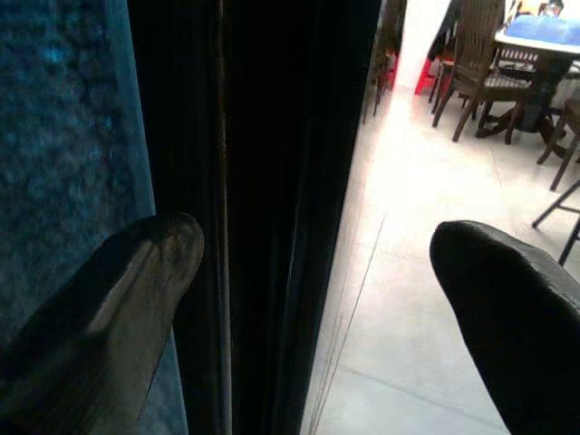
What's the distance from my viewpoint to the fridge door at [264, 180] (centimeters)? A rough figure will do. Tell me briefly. Around 13 cm.
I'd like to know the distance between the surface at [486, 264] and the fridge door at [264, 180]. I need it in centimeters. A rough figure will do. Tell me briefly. 8 cm
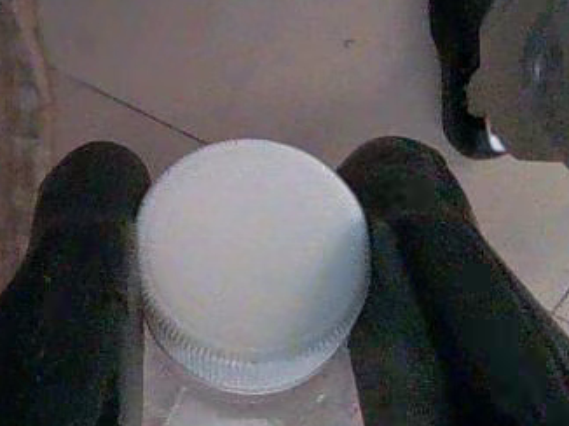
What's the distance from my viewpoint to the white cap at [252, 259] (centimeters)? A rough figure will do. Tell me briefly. Around 8 cm.
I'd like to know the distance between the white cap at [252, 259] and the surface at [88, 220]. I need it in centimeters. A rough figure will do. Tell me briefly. 2 cm
